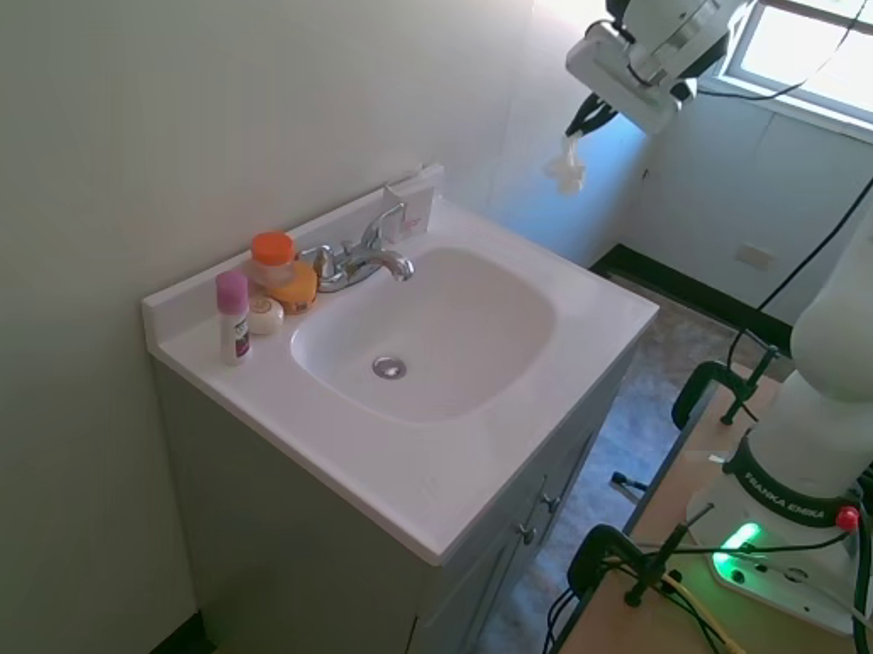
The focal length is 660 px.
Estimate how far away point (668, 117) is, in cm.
105.0
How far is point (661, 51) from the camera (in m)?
0.870
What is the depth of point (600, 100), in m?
1.067
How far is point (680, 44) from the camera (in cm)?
85.1
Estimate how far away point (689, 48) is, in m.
0.850
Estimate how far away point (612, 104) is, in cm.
105.9
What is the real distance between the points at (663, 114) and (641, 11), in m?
0.237
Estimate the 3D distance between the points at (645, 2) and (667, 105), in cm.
23.2
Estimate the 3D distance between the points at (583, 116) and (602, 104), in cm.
3.6
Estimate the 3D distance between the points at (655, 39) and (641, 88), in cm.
17.2
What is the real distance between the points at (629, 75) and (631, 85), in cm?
2.7
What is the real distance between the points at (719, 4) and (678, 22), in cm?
6.1
